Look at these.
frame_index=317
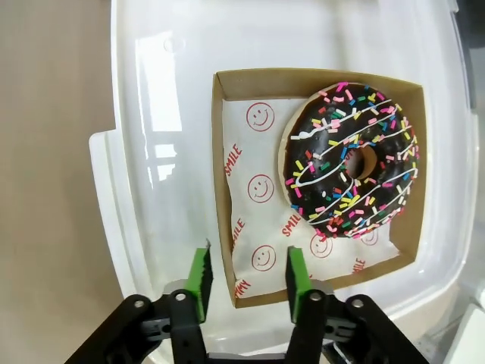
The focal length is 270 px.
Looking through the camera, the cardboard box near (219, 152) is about 15.1 cm away.
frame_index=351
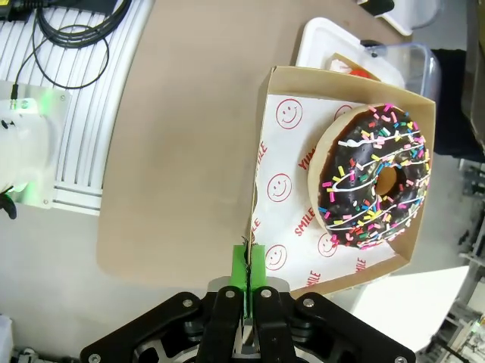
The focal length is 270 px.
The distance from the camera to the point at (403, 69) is 51.1 cm.
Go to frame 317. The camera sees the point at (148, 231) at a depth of 15.8 cm.
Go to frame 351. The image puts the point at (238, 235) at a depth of 49.2 cm.
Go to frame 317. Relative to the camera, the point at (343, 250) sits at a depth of 17.8 cm.
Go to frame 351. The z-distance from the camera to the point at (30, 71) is 39.0 cm.
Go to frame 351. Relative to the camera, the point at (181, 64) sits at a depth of 38.1 cm.
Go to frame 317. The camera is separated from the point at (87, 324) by 17.3 cm.
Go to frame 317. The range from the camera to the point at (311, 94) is 16.0 cm.
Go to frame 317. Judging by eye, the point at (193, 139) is 15.6 cm from the camera.
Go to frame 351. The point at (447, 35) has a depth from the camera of 192.5 cm.
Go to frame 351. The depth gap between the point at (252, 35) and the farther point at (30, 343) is 79.6 cm.
